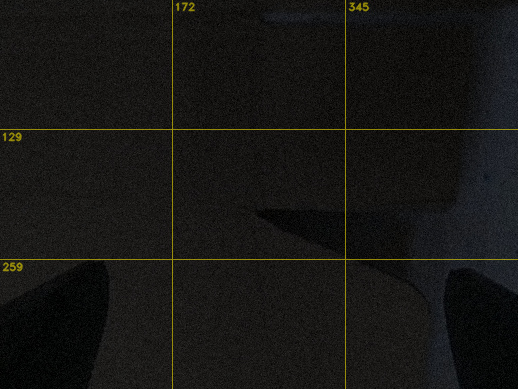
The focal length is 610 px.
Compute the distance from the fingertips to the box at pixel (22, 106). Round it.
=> 0.11 meters
